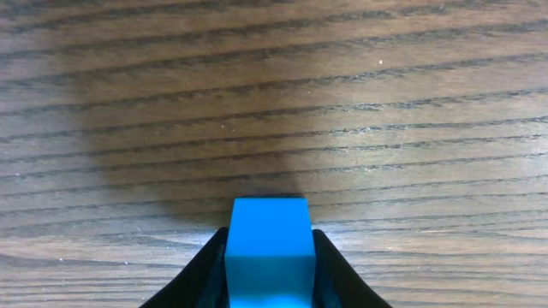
Query: depth from camera for the surface at (122, 103)
A) 124 mm B) 85 mm
Result: B
Query: Which of the blue cube near (267, 248) and the surface at (543, 148) is at the greater distance from the camera?
A) the blue cube near (267, 248) B) the surface at (543, 148)
Result: B
Query: If I'm looking through this camera, how far away is the surface at (104, 216)?
A) 1054 mm B) 103 mm C) 485 mm D) 223 mm
Result: B
Query: Please verify whether the lens is less than 200 mm from the surface at (181, 178).
A) Yes B) No
Result: A
Query: Range to the surface at (443, 150)?
A) 98 mm B) 159 mm
Result: A
Query: what depth is the surface at (22, 93) at
A) 85 mm B) 29 mm C) 60 mm D) 42 mm
Result: A
Query: is the camera less than 40 mm away from the surface at (186, 127)
A) No B) Yes
Result: A
